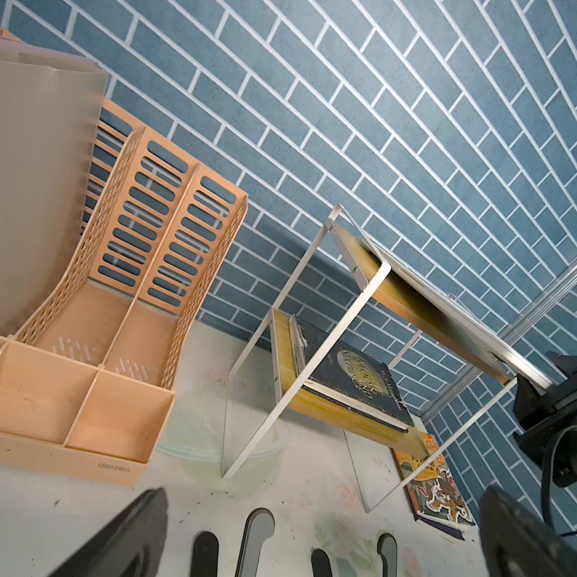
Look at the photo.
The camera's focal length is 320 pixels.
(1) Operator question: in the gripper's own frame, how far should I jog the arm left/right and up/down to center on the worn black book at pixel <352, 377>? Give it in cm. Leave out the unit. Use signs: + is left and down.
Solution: (-4.3, 22.8)
